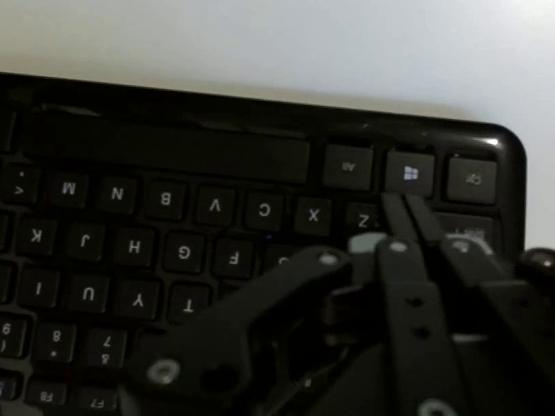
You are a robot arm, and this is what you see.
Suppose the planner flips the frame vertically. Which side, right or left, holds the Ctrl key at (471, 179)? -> right
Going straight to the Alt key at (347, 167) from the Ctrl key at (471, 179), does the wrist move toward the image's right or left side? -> left
